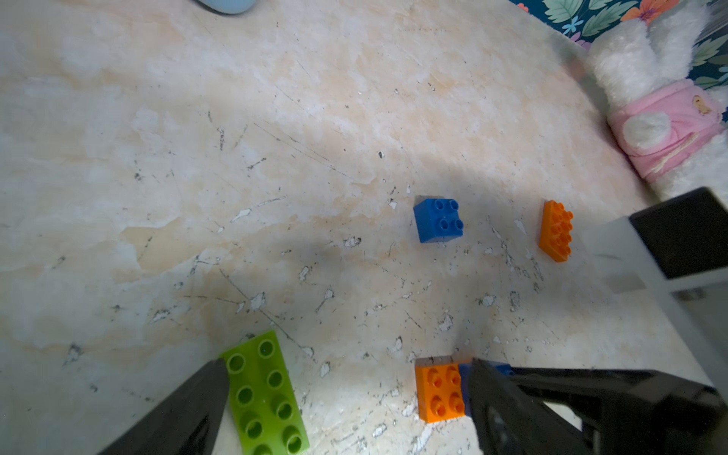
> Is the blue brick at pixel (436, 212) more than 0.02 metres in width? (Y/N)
Y.
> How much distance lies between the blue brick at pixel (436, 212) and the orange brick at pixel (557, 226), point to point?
~0.179 metres.
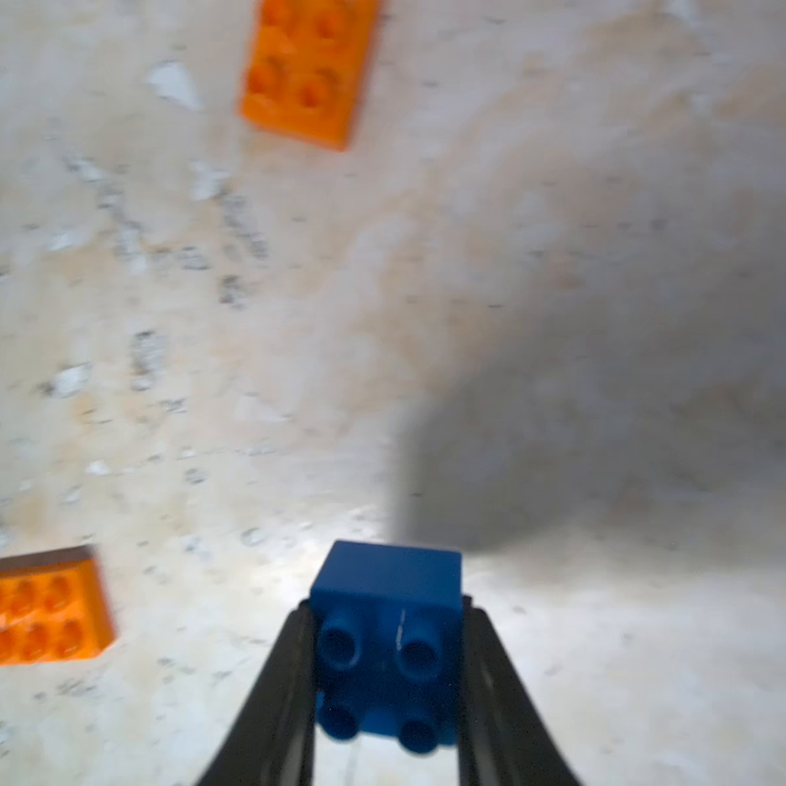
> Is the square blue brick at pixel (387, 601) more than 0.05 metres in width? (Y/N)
N.
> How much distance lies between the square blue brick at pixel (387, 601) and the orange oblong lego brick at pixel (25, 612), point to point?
~0.156 metres.
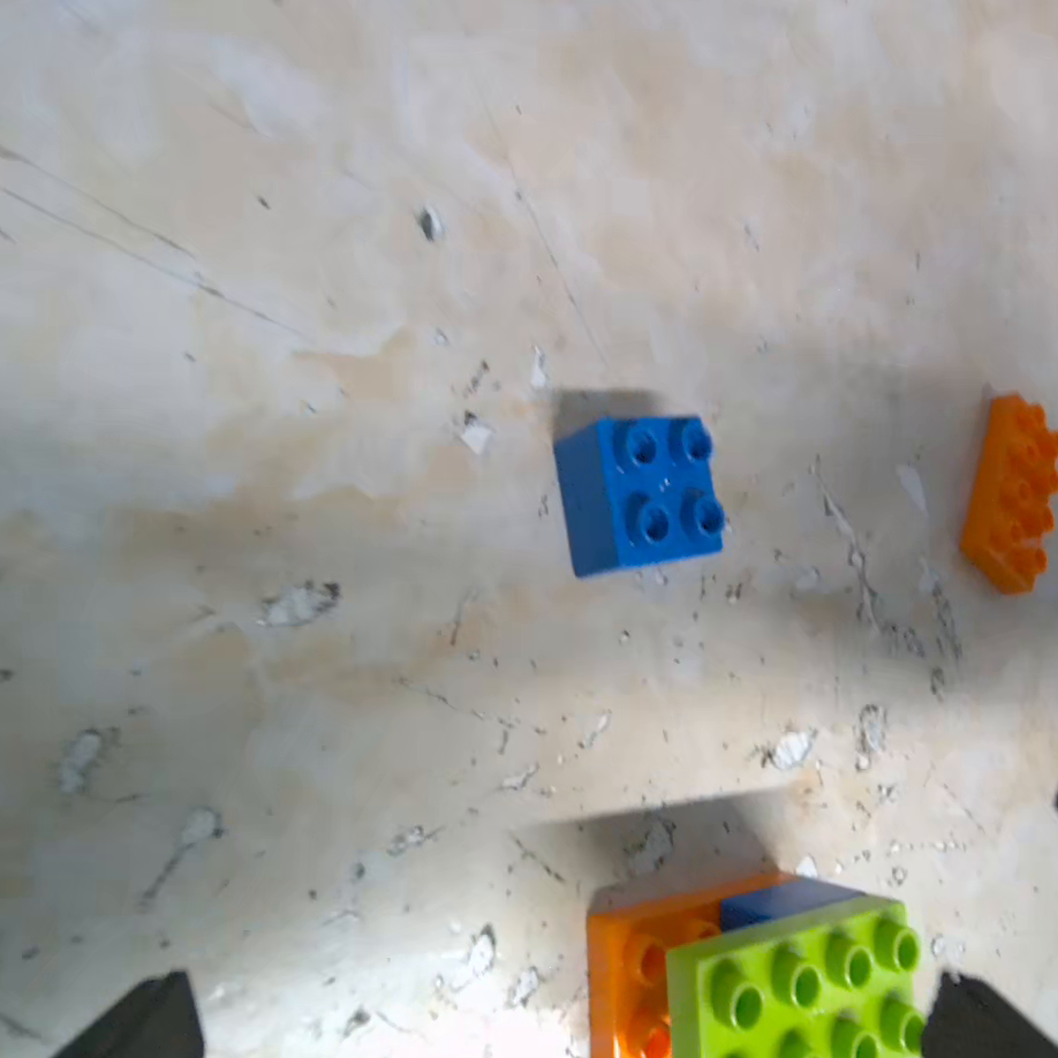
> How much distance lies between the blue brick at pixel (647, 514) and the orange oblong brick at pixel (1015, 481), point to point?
~0.174 metres.
